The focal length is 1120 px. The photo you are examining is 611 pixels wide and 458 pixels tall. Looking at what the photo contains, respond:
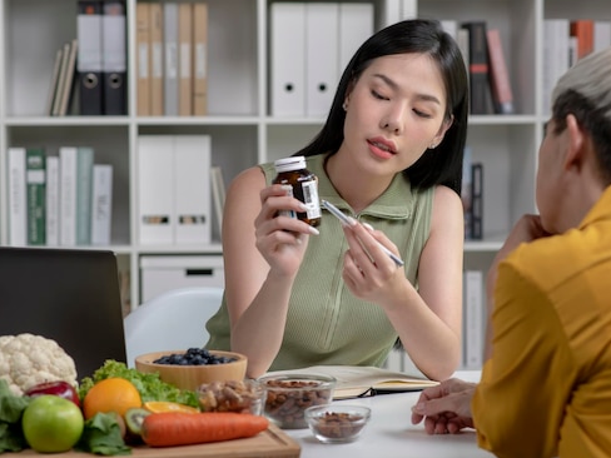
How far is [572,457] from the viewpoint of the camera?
1.34 meters

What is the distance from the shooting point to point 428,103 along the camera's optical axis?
83.9 inches

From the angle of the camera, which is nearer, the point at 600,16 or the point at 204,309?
the point at 204,309

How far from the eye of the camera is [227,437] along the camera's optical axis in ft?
4.66

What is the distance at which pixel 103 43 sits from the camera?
372 centimetres

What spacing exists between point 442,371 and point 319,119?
183 centimetres

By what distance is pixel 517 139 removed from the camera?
3993 mm

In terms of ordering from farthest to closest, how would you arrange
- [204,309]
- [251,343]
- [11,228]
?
[11,228], [204,309], [251,343]

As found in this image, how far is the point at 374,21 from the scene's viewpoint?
12.8ft

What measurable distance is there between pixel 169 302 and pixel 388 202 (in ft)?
1.79

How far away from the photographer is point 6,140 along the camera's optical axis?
12.2 ft

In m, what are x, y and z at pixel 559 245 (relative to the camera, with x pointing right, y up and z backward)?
(0.30, -0.02, -1.30)

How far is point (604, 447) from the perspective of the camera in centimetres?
132

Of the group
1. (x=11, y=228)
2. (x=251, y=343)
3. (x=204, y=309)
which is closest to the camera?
(x=251, y=343)

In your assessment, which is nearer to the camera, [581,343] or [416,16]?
[581,343]

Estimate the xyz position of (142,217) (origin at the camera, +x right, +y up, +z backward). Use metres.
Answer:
(-0.55, 0.04, -3.74)

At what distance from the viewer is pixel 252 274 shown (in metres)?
2.13

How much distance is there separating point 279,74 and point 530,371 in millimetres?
2563

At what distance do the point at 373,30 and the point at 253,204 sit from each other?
1.77 meters

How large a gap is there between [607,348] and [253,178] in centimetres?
106

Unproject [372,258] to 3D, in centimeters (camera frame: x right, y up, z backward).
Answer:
(11, -5, -180)

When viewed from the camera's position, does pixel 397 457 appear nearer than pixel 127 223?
Yes

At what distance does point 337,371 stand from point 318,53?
1.92 m
